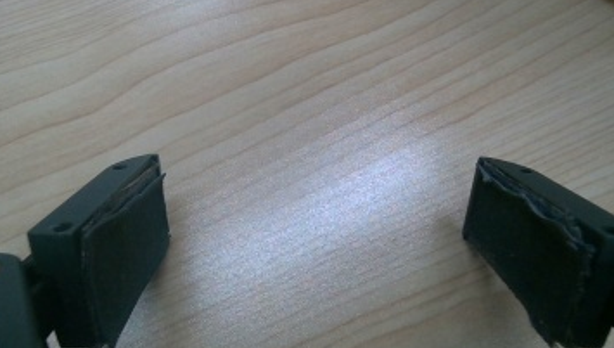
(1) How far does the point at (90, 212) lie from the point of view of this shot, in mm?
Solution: 66 millimeters
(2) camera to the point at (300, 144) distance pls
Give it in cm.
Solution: 11.9 centimeters
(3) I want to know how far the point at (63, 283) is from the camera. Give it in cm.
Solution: 6.1 centimeters
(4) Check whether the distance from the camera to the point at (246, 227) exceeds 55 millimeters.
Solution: yes
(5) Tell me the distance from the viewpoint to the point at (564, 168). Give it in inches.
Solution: 4.8 inches
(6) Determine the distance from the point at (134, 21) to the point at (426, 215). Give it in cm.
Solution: 12.2 centimeters
